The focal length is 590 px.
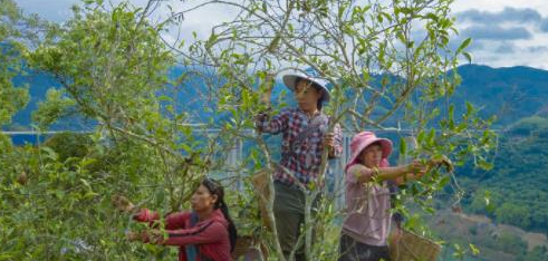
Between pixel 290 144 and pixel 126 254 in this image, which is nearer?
pixel 126 254

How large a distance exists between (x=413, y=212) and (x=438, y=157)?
1.67 feet

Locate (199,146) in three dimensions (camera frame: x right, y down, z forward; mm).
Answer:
(-402, 85, 3218)

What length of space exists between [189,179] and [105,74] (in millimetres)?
806

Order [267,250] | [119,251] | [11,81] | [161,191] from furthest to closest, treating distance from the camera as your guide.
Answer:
[11,81] > [267,250] > [161,191] > [119,251]

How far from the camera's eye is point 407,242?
401 centimetres

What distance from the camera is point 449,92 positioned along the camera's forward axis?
339cm

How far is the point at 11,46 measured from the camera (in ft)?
58.1

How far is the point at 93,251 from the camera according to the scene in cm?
282

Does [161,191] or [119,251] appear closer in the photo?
[119,251]

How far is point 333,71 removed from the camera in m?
3.60

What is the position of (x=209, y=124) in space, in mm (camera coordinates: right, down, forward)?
(-356, -36, 3285)

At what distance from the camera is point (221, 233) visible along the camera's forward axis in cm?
363

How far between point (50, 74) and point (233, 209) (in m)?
1.97

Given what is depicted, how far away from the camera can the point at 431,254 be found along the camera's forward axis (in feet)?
12.6

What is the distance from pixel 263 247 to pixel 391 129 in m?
1.48

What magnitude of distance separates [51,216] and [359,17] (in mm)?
2011

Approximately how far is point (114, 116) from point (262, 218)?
1250mm

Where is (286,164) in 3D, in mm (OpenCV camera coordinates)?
(86, 231, 4091)

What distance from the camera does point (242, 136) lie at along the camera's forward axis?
311 cm

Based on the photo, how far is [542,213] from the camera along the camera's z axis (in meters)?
55.4

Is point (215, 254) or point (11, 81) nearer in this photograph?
point (215, 254)

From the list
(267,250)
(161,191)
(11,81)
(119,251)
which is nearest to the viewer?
(119,251)
